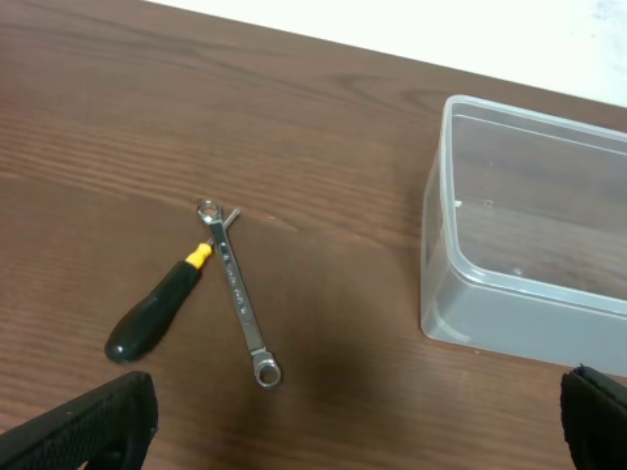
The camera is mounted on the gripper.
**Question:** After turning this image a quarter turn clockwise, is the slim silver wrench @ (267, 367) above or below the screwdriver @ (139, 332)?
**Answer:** below

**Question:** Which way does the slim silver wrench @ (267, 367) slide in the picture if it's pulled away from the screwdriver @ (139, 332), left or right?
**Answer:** right

